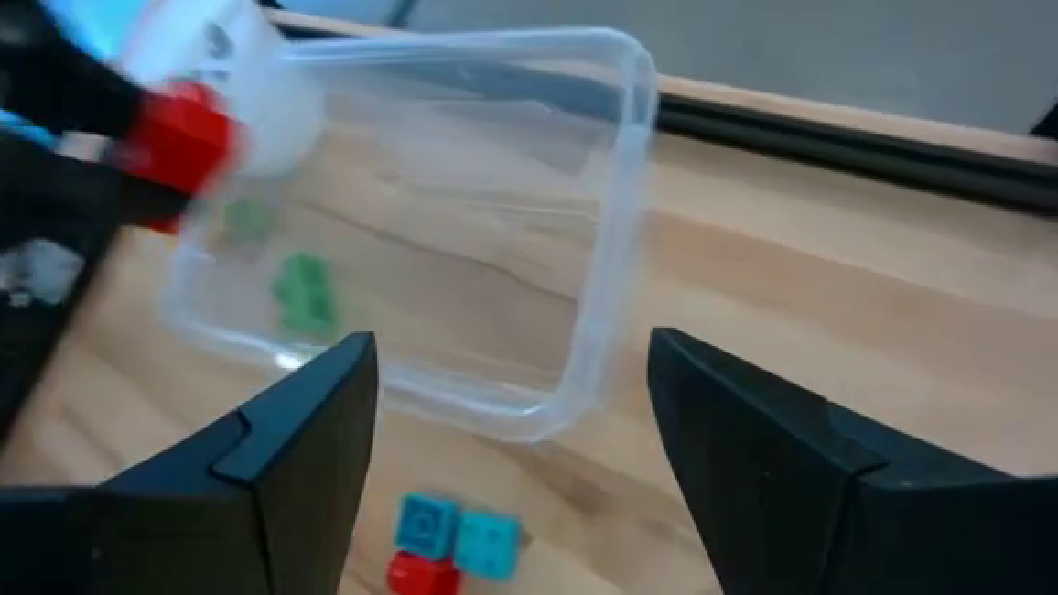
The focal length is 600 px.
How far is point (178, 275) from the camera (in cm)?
56.6
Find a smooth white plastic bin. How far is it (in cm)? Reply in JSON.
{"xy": [458, 193], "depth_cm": 46.1}
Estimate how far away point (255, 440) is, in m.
0.067
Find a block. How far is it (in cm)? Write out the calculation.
Position in the image: (429, 513)
Edge pixels: (421, 554), (433, 497)
Size in pixels = √((433 − 421)² + (554 − 497)²) = 58 px
Real size ≈ 3.5 cm
Depth = focal length × real size / size in pixels = 600 × 3.5 / 58 = 36.2 cm
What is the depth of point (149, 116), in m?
0.239
